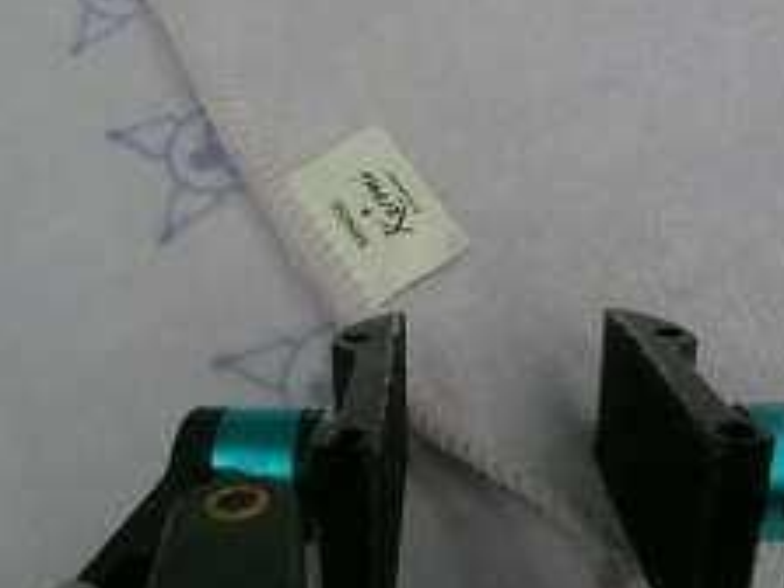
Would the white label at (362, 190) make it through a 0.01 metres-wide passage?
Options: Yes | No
No
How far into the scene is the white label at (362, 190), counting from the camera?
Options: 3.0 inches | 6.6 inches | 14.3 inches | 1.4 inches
6.6 inches
